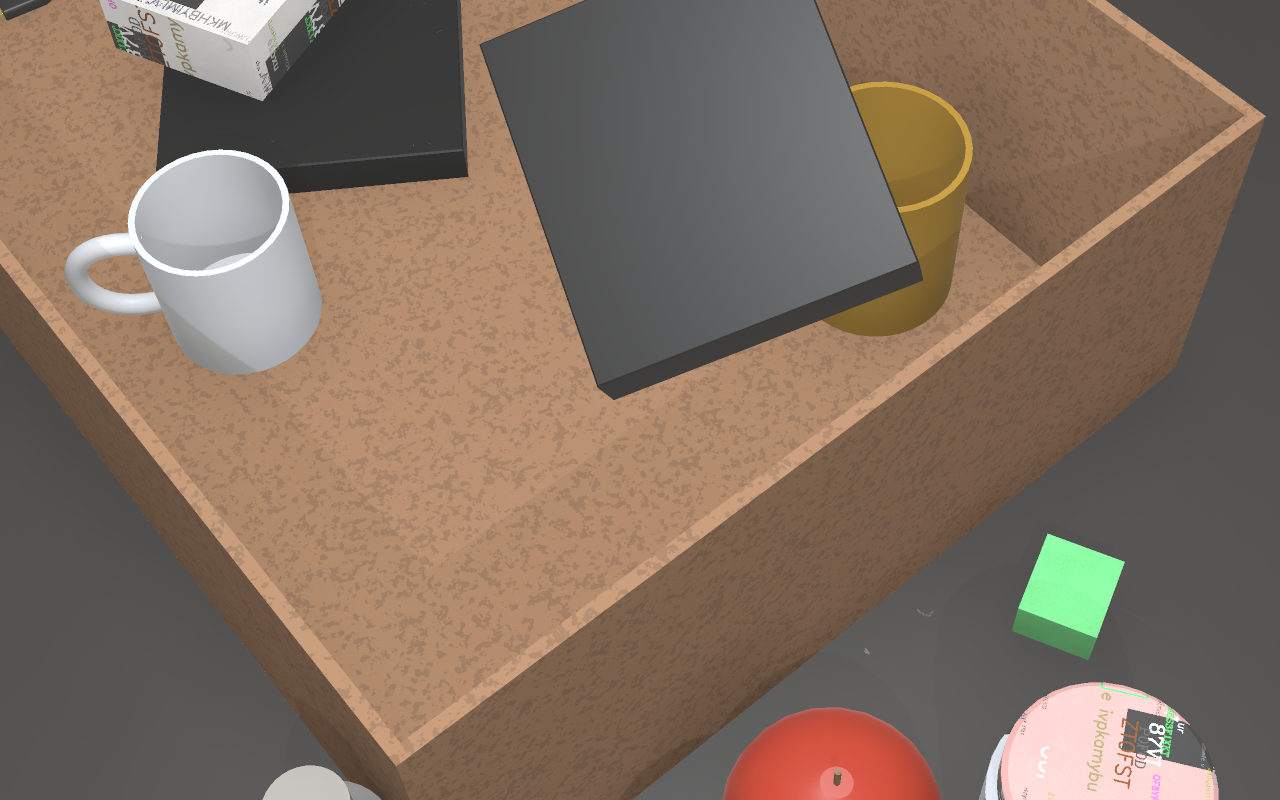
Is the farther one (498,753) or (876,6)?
(876,6)

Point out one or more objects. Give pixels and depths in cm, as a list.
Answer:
- block (1067, 596): 74.7 cm

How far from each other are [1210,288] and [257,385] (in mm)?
445

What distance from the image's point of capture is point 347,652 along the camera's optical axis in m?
0.767

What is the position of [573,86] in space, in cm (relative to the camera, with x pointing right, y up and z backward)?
(-2.8, 13.2, -77.0)

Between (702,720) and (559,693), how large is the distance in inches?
5.06

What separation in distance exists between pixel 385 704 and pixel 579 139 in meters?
0.248

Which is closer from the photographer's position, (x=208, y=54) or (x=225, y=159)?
(x=225, y=159)

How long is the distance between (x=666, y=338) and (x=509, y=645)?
5.72 inches

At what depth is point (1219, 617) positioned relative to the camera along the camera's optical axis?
2.498 feet

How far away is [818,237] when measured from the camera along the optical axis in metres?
0.737

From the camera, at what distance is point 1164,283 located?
73.9cm

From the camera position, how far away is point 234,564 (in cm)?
60.9

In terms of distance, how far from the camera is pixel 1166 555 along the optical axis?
30.64 inches

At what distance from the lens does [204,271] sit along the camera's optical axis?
0.784 m

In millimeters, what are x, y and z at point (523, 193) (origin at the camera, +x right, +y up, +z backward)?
(-57, 101, -898)

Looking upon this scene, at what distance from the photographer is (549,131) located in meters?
0.769

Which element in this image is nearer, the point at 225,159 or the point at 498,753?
the point at 498,753
